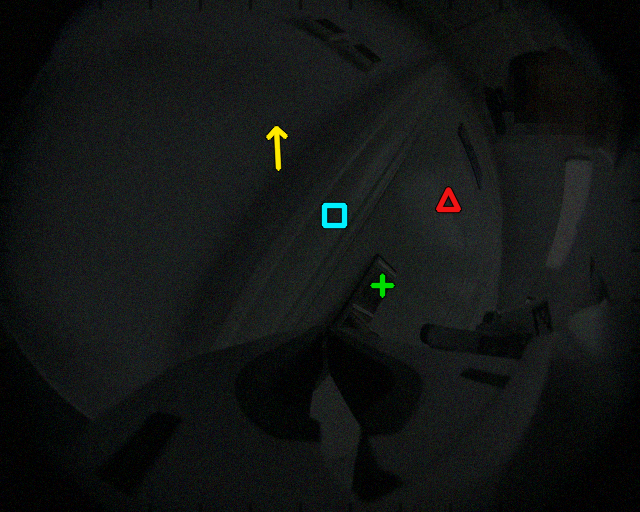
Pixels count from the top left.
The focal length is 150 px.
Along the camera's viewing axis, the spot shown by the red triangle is 35.0 cm out.
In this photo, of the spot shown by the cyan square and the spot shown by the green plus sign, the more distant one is the spot shown by the green plus sign.
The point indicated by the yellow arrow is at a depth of 16.3 cm.
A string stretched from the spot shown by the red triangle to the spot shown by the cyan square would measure 39.9 cm.
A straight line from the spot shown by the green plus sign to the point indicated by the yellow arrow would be 30.9 cm long.
